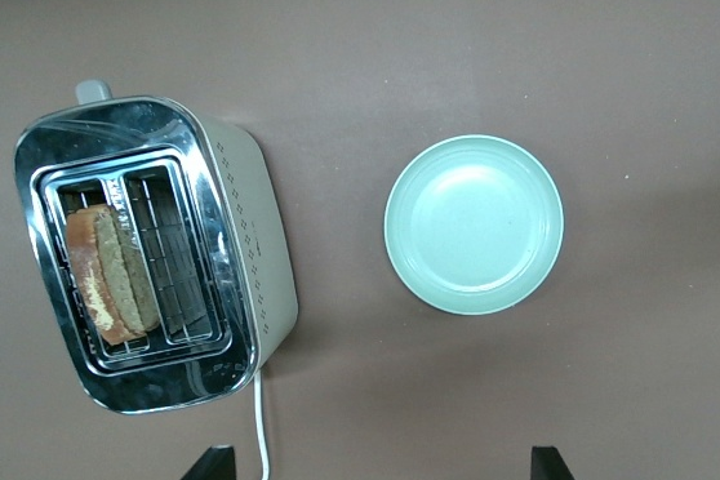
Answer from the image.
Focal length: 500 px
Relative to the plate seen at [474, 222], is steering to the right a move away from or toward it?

toward

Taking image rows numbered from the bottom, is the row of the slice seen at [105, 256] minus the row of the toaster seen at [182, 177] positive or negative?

negative

